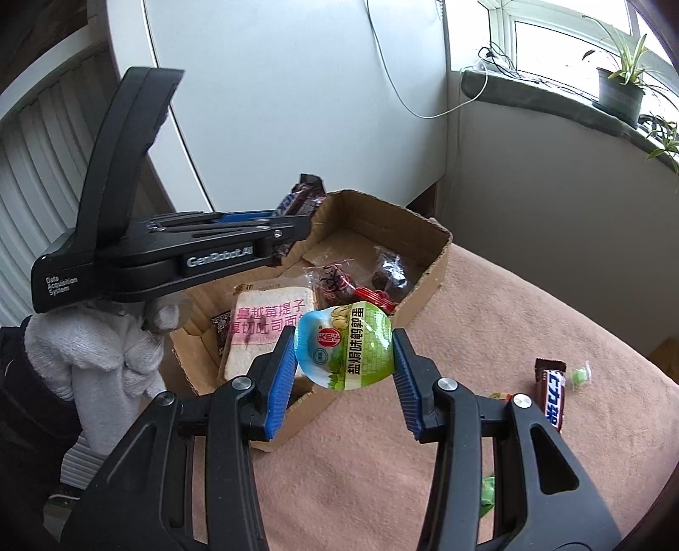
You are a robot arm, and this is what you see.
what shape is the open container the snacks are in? rectangular, like a shallow tray
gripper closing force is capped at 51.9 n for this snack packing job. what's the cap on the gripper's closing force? it's capped at 51.9 n.
Which has the larger depth value, the pink tablecloth near (488, 339) or point (217, 231)? The more distant is the pink tablecloth near (488, 339).
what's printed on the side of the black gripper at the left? it has white lettering that says genrobot.ai.
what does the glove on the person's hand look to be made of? it looks like a knitted or fuzzy fabric.
Depth-wise, which is further back, point (312, 113) or point (321, 306)? Point (312, 113), I'd say.
